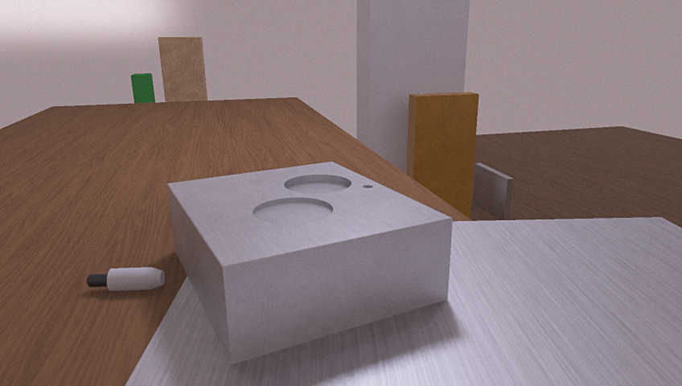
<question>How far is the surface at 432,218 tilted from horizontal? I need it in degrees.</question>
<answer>2 degrees</answer>
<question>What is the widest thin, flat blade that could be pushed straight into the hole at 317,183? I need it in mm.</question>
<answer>48 millimetres</answer>
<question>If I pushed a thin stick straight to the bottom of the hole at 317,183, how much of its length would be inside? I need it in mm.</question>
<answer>6 millimetres</answer>
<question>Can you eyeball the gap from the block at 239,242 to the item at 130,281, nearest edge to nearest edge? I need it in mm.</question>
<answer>15 millimetres</answer>
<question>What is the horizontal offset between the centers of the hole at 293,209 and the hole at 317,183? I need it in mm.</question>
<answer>57 millimetres</answer>
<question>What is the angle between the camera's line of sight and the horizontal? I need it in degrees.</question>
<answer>17 degrees</answer>
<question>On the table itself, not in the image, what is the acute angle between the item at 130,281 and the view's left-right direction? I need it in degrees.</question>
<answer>4 degrees</answer>
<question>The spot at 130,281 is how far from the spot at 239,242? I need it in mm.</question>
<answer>101 millimetres</answer>
